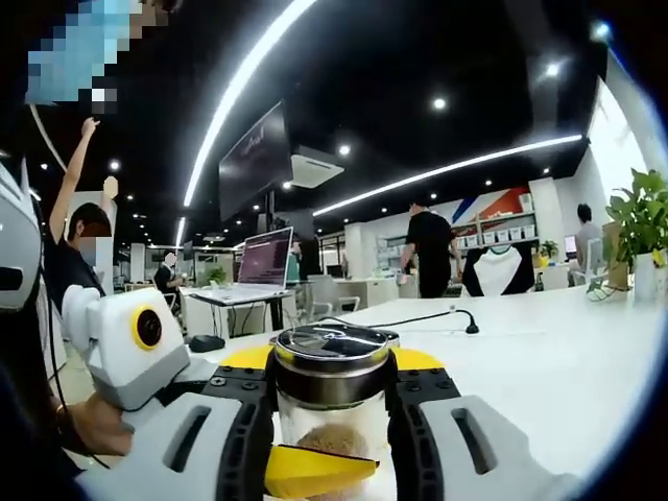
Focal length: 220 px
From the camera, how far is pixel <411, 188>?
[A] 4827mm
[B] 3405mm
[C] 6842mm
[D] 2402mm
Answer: [A] 4827mm
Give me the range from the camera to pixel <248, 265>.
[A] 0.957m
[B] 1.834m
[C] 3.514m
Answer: [A] 0.957m
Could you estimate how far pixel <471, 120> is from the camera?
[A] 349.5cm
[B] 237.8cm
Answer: [B] 237.8cm
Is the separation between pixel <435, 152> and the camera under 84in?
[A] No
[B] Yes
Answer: [A] No
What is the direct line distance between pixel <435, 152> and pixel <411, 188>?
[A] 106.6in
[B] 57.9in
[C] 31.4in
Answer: [B] 57.9in
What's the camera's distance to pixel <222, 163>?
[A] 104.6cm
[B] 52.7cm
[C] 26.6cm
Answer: [A] 104.6cm
